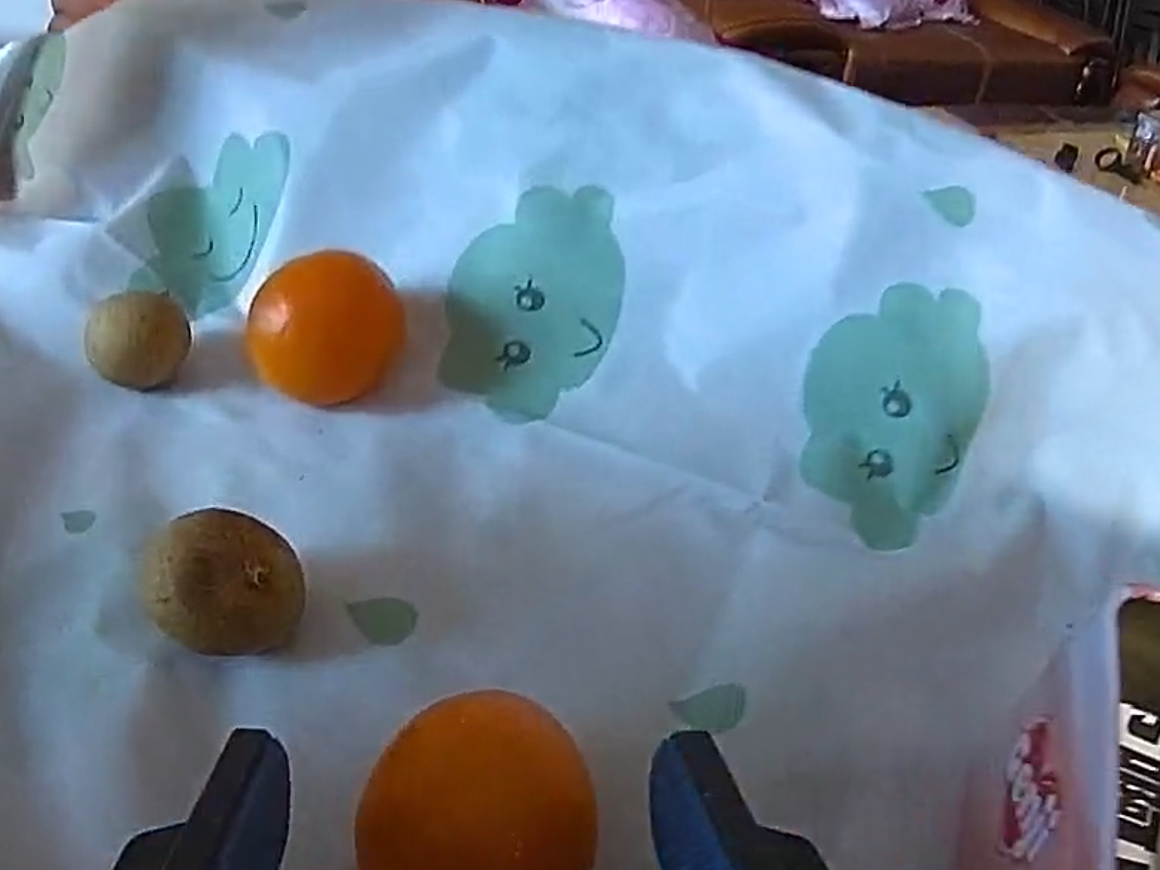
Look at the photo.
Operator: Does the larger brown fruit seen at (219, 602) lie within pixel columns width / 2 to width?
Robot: no
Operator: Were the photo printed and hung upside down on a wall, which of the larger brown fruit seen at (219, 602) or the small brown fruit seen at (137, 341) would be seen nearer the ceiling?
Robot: the larger brown fruit
